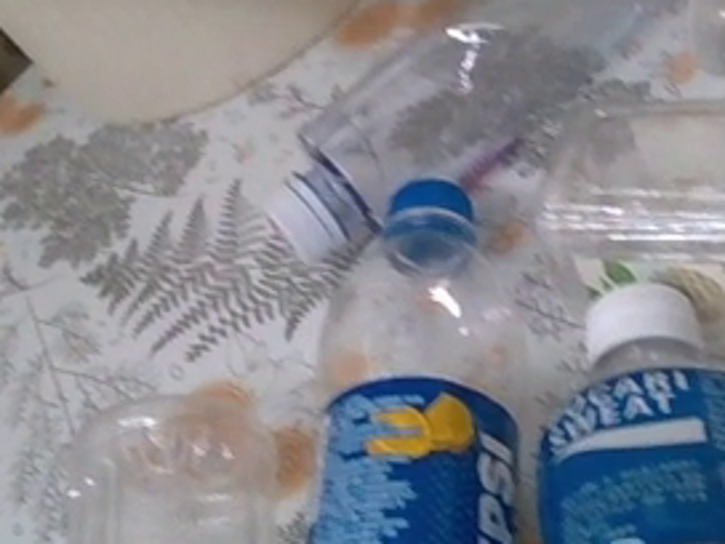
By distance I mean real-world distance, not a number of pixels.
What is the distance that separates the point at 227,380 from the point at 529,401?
124 mm

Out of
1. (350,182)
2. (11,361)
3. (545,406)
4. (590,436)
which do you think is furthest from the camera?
(11,361)

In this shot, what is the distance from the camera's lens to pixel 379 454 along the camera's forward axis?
0.27 metres

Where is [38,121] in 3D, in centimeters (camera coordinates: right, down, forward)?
(-19.9, -9.2, 62.6)

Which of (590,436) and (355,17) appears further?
(355,17)

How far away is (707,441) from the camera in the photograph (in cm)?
22.9

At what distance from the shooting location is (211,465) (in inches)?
11.88

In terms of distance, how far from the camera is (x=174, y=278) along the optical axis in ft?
1.50

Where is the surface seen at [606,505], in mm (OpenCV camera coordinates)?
(52, 50, 228)

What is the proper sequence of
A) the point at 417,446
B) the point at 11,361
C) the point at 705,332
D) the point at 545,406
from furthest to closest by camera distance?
1. the point at 11,361
2. the point at 545,406
3. the point at 705,332
4. the point at 417,446

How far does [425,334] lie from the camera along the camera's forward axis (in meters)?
0.37

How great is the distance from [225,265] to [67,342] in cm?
8.1

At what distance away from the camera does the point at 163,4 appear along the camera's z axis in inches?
19.39

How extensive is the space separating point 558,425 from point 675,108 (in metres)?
0.11

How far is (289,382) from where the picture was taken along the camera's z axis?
0.39 meters

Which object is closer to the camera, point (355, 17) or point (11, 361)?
point (11, 361)

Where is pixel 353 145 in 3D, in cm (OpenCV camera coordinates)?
(-0.4, -4.9, 39.9)

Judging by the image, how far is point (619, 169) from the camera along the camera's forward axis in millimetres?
304

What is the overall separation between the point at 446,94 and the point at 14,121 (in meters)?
0.32

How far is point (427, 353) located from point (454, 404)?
86mm

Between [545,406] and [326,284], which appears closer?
[545,406]

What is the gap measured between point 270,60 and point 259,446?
26.5 cm

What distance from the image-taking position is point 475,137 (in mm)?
420
